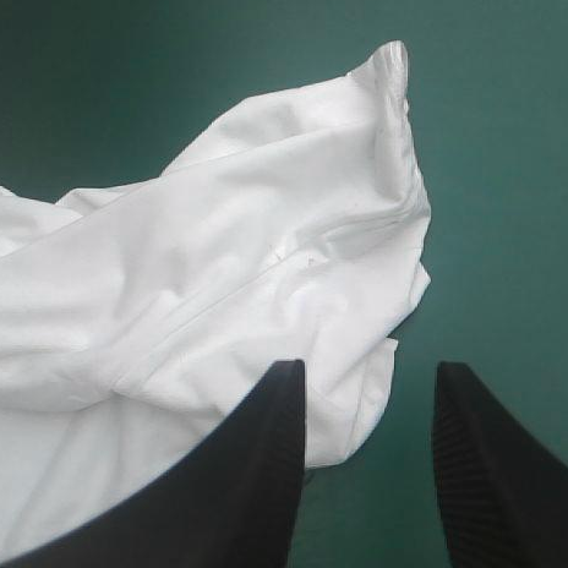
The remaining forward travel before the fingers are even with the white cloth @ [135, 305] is 207mm.
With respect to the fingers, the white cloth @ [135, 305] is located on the left.
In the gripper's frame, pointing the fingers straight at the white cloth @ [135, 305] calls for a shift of 131mm left and 80mm down.
